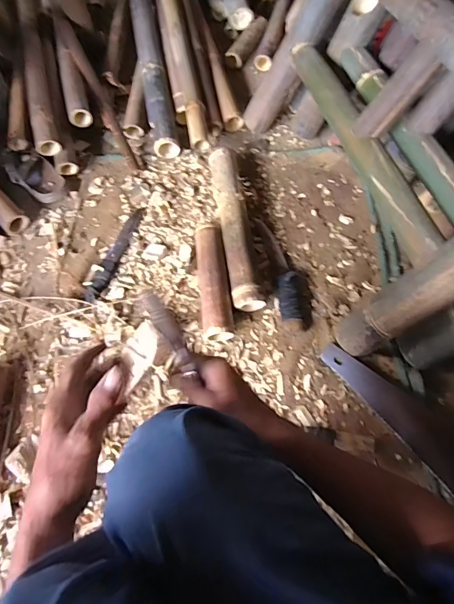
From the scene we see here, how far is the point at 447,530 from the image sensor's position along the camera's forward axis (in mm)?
370

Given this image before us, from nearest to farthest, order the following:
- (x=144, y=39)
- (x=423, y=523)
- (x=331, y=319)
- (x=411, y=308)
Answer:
(x=423, y=523) → (x=411, y=308) → (x=331, y=319) → (x=144, y=39)

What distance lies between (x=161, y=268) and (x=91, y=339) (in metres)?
0.199

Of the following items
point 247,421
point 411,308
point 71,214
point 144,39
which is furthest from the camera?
point 144,39

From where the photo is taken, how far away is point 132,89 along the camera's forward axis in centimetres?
104.3

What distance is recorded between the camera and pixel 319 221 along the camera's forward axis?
88.4 cm

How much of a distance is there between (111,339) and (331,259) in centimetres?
47.9

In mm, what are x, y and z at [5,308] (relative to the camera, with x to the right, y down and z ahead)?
(-455, 8, 833)

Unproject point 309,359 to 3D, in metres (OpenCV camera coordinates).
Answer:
(0.155, 0.103, 0.762)

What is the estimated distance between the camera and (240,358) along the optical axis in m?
0.768

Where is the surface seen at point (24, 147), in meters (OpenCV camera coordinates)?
(-0.502, -0.384, 0.938)

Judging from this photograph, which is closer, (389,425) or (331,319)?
(389,425)

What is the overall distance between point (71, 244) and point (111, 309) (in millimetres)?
197

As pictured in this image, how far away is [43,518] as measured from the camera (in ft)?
1.232

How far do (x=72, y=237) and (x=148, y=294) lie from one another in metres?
0.237

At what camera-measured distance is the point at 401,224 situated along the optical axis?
0.612 metres

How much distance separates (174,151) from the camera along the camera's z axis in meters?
0.985

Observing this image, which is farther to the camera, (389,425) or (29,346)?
(29,346)

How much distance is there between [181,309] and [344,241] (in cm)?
38.3

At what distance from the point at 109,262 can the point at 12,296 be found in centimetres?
21.0

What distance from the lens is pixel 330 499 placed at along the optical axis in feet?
1.427

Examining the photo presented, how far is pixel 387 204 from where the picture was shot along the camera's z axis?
0.624 metres

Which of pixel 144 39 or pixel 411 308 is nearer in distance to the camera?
pixel 411 308
